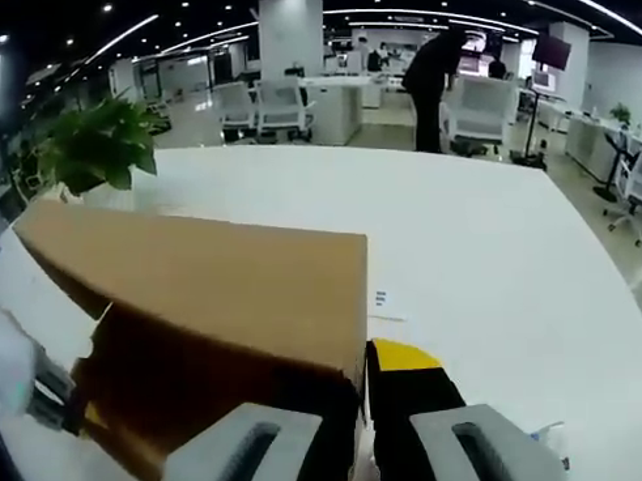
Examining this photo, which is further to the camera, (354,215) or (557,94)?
(557,94)

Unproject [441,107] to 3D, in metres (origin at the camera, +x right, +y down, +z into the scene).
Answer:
(1.038, -1.162, 2.059)

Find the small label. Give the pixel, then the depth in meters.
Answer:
[383, 306], 0.355 meters

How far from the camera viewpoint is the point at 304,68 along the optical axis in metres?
4.52

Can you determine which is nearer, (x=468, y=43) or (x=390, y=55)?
(x=468, y=43)

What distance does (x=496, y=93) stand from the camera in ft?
5.13

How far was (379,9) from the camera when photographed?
4.20 meters

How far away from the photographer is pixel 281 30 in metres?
4.07

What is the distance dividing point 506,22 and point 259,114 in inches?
210.22

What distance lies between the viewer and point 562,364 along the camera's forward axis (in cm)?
22.4

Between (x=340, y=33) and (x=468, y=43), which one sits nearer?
(x=468, y=43)

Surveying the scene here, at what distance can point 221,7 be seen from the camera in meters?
3.87

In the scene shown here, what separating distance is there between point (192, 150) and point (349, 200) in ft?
2.53

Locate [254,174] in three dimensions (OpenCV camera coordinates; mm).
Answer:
(-187, -179, 737)

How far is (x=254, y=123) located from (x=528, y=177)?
270.2 cm

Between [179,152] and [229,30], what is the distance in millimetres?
5464

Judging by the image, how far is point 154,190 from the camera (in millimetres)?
729

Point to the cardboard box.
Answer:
[217, 290]

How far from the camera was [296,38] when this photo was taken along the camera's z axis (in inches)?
163.49
